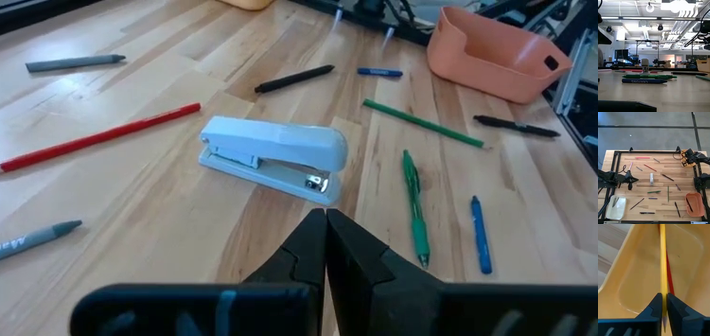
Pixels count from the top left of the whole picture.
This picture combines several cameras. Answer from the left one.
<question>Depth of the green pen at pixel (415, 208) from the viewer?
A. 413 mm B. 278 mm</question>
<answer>B.</answer>
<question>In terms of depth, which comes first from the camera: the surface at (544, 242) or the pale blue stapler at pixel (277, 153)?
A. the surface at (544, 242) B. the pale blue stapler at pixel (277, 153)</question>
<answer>B.</answer>
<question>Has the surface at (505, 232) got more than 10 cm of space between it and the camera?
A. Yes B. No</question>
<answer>A.</answer>
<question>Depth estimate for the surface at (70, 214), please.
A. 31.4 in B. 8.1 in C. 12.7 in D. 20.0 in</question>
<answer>B.</answer>
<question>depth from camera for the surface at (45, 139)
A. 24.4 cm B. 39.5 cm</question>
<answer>A.</answer>
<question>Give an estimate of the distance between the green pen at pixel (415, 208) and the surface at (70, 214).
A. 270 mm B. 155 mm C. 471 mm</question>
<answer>A.</answer>
